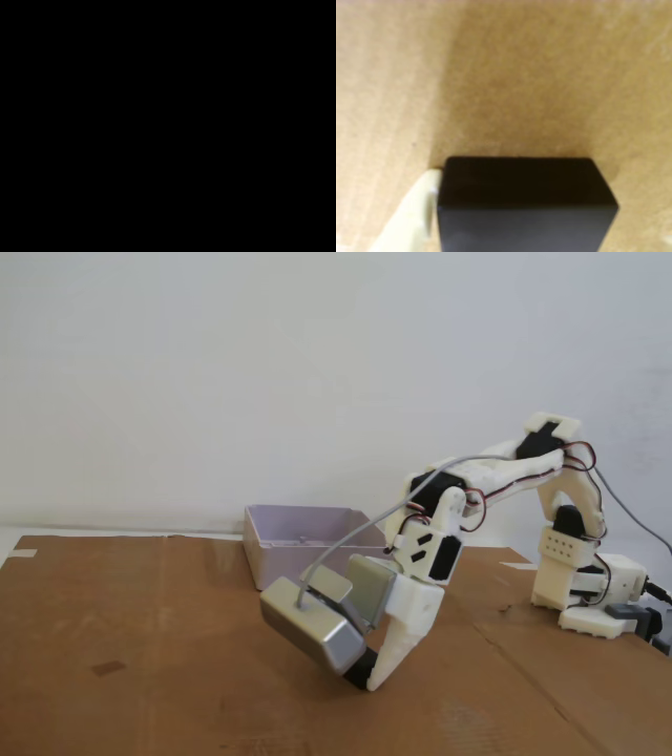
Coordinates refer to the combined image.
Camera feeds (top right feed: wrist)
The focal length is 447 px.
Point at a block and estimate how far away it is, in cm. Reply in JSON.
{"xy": [525, 204], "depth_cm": 9.4}
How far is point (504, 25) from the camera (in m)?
0.089
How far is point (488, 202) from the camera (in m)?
0.094
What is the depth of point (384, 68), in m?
0.092
